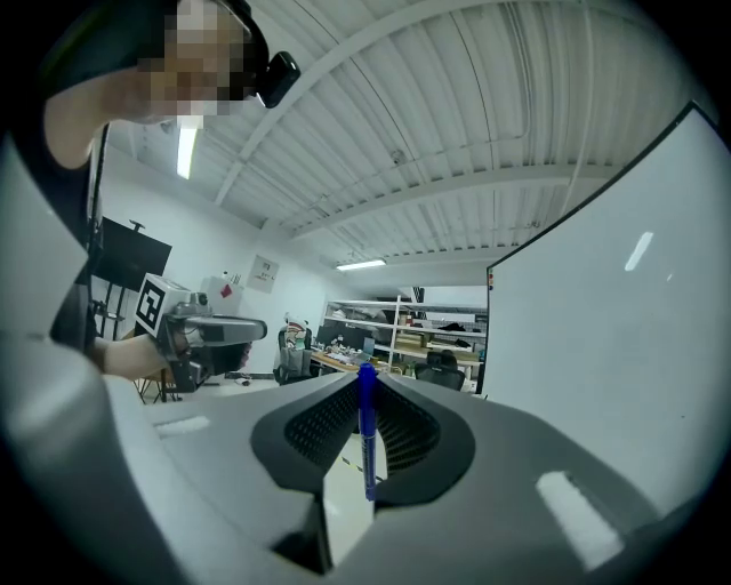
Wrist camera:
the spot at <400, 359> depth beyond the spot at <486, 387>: 8.3 feet
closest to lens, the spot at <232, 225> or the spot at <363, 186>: the spot at <363, 186>
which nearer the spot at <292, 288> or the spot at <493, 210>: the spot at <493, 210>
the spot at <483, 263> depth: 9.7 feet
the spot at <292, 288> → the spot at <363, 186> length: 7.6 feet
